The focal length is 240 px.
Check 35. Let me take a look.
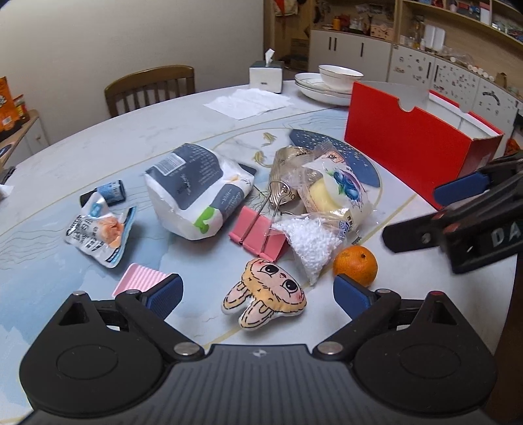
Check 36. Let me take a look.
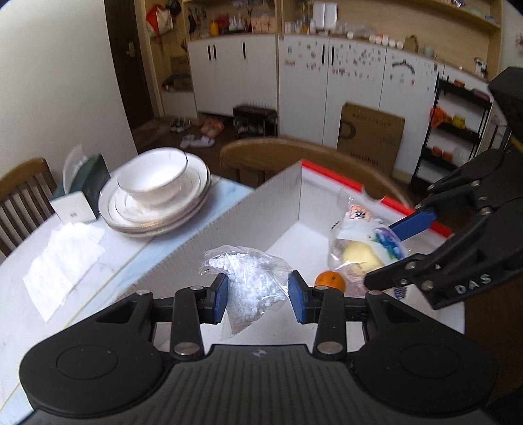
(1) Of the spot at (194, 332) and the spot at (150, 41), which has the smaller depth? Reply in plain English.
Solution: Looks like the spot at (194, 332).
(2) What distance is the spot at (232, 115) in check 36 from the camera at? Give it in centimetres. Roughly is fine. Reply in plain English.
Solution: It's about 219 centimeters away.
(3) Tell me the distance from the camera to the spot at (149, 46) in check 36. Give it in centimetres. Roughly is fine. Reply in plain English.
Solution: It's about 213 centimeters away.
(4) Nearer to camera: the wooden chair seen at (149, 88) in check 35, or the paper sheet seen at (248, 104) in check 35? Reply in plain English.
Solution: Looks like the paper sheet.
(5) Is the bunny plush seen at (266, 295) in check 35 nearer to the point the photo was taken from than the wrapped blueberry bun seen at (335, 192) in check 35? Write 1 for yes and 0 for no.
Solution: 1
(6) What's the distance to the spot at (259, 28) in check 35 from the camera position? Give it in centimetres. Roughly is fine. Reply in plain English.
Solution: It's roughly 111 centimeters from the lens.
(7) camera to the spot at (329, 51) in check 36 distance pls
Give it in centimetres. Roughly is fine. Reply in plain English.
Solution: I'd estimate 137 centimeters.
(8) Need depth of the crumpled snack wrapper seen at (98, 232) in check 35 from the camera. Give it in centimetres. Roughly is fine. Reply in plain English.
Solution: Looks like 21 centimeters.
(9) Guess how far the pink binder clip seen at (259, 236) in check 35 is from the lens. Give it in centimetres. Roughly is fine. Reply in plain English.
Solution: Around 21 centimeters.
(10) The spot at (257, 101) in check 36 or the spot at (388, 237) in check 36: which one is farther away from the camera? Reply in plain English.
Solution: The spot at (257, 101) in check 36 is more distant.
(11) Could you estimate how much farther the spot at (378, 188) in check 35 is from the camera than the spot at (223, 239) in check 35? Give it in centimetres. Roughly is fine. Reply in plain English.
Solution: Around 6 centimeters deeper.
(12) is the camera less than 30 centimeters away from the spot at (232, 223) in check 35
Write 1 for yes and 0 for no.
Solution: 1
